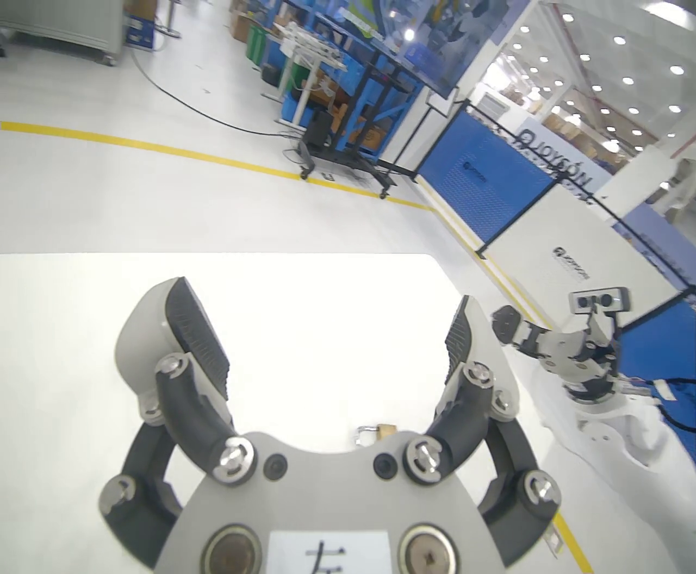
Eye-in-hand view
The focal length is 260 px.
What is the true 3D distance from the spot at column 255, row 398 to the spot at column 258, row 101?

Roughly 3.54 m.

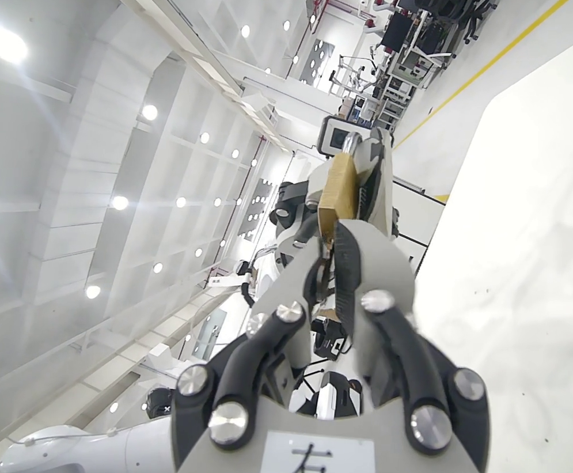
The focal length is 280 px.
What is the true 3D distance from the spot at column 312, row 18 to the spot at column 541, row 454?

Roughly 7.36 m.

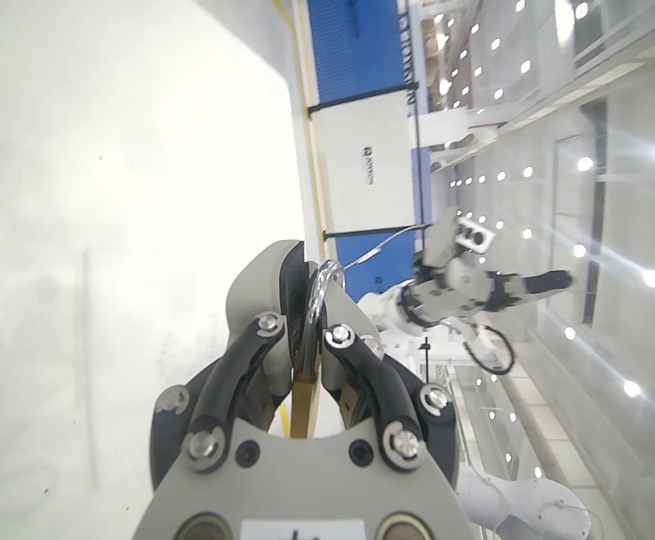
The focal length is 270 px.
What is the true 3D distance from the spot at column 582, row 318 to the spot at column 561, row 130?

Roughly 3.41 m.

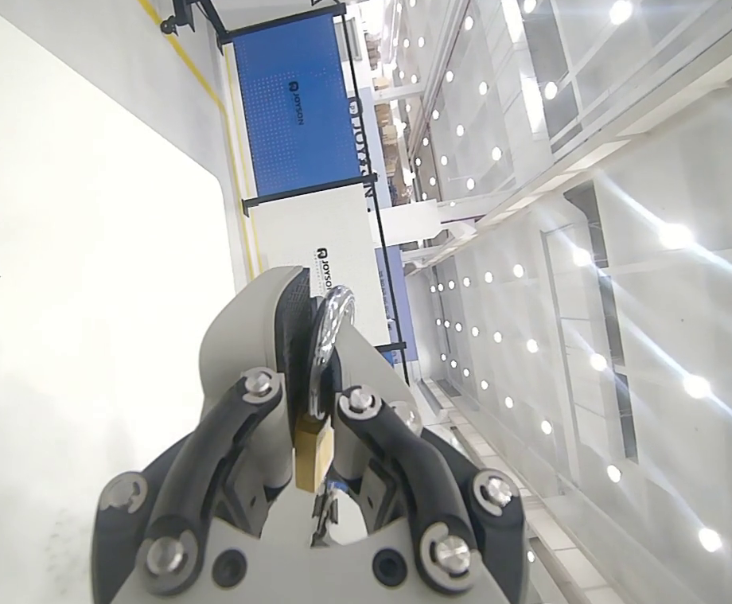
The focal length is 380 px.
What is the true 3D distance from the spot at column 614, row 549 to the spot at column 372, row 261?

Roughly 6.51 m.

